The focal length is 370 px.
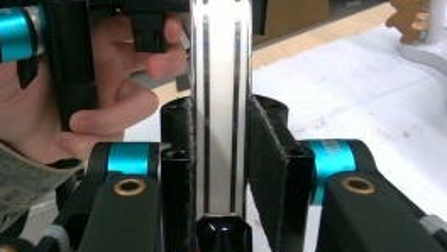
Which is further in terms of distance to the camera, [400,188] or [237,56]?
[400,188]

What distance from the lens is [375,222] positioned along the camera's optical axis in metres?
0.064

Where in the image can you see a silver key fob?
[219, 93]

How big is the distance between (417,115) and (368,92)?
2.25 inches

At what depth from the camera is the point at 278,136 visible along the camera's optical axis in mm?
86

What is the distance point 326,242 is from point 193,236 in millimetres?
30

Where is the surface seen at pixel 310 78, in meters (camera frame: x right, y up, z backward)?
(0.099, 0.055, -0.438)

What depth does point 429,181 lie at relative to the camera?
293 millimetres

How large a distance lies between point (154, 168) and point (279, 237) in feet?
0.106

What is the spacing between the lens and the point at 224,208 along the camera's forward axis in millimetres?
96

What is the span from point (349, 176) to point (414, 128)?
0.300 m

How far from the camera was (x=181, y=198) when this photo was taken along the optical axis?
0.264ft

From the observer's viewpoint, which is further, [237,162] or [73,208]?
[237,162]

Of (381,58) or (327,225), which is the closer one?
(327,225)

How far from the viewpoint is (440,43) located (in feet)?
1.346

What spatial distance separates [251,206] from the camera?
306mm

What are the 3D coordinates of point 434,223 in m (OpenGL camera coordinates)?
(0.040, -0.019, -0.076)

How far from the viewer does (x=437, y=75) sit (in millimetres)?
392
